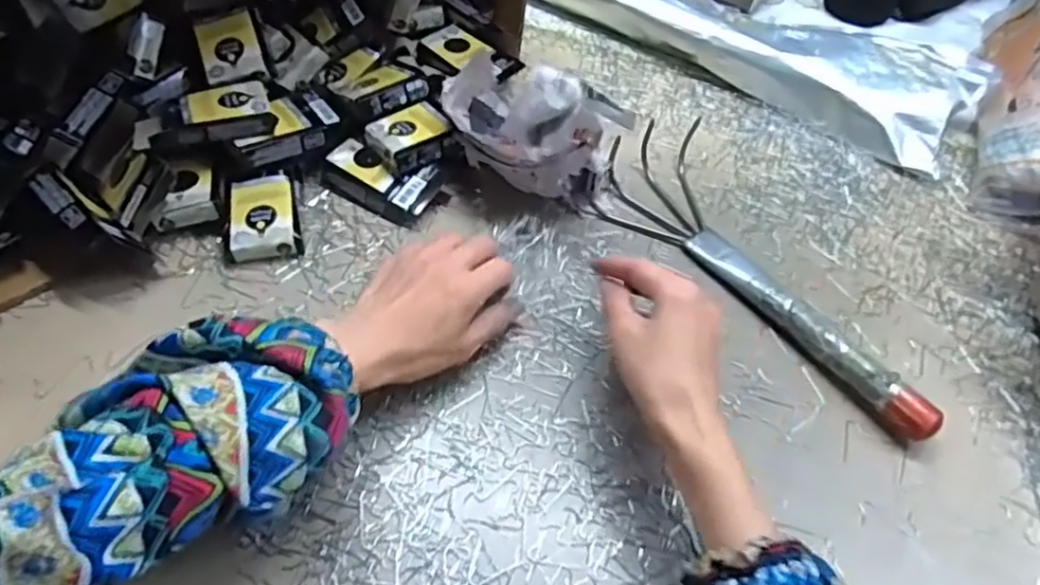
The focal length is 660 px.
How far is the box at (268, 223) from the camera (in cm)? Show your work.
Endpoints: (263, 176), (263, 260)
True size: about 6.6 cm
Apparent size = 260 - 176 = 84 px
Depth = focal length * true size / apparent size = 660 * 6.6 / 84 = 51.9 cm
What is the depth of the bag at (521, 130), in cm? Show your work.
Endpoints: (440, 97), (601, 154)
True size: about 14.4 cm
Apparent size = sqrt((601 - 440)^2 + (154 - 97)^2) = 171 px
Depth = focal length * true size / apparent size = 660 * 14.4 / 171 = 55.6 cm
